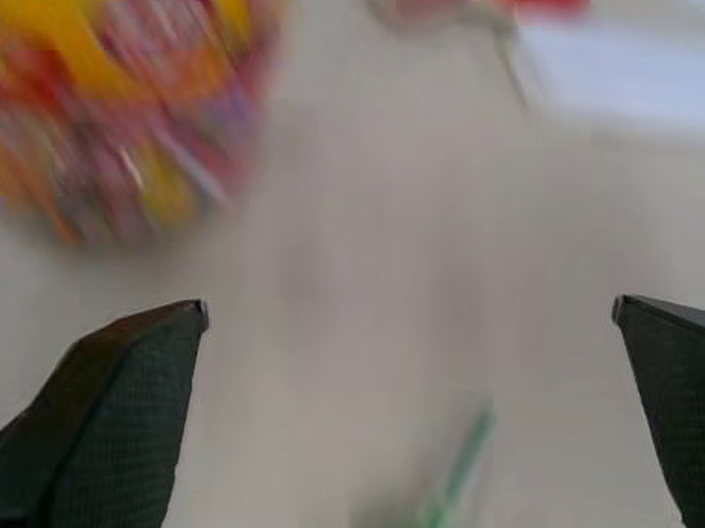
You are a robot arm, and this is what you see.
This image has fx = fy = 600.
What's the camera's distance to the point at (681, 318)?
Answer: 8.2cm
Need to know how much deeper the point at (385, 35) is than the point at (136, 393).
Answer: 30.1cm
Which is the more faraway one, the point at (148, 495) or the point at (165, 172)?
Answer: the point at (165, 172)
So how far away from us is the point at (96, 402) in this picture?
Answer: 6.7cm
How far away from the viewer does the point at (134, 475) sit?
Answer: 7.5cm
